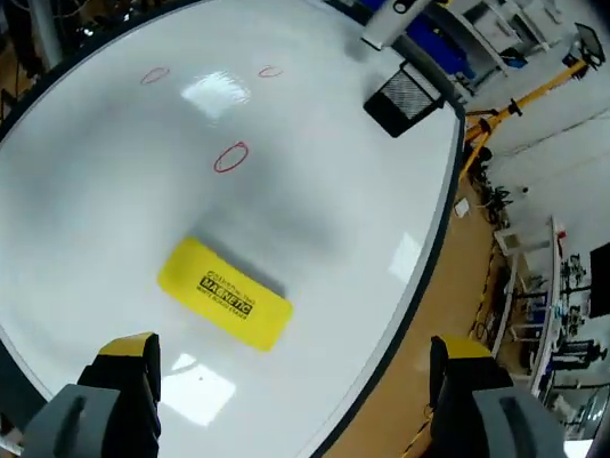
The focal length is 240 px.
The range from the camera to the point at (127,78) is 7.8 inches.
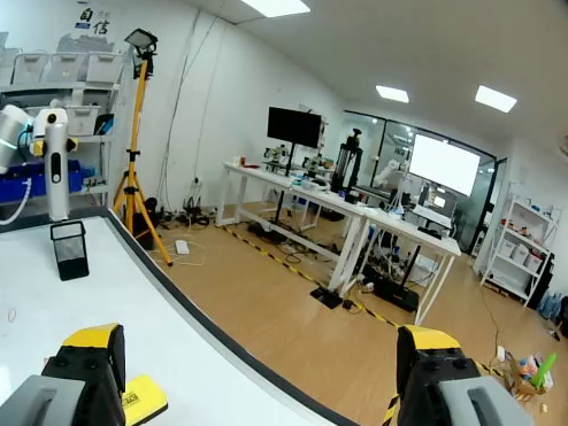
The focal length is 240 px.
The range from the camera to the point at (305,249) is 105.7 inches.
